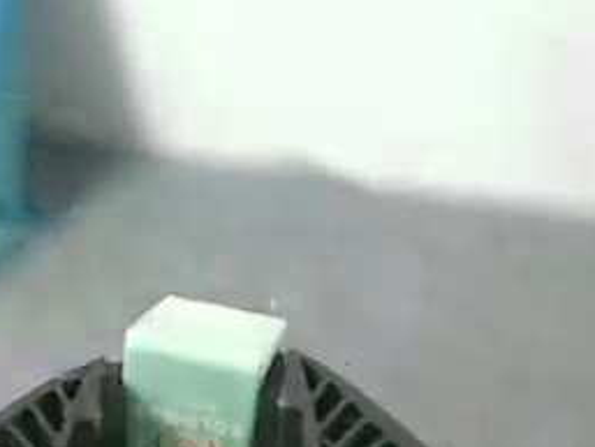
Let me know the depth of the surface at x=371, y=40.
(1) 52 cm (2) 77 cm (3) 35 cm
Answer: (1) 52 cm
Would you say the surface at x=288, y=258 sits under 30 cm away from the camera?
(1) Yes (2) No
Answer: (2) No
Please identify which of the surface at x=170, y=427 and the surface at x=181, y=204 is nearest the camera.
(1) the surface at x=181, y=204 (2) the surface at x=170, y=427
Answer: (2) the surface at x=170, y=427
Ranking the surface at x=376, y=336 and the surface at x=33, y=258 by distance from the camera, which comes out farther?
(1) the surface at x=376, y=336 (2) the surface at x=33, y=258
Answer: (2) the surface at x=33, y=258
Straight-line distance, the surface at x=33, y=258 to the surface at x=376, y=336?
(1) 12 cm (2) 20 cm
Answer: (2) 20 cm
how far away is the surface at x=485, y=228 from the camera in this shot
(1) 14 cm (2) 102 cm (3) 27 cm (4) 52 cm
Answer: (4) 52 cm
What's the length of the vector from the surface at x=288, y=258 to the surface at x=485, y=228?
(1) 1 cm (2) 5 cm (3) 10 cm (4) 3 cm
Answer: (3) 10 cm
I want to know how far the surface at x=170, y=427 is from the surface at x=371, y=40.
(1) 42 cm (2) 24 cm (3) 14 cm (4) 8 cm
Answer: (1) 42 cm
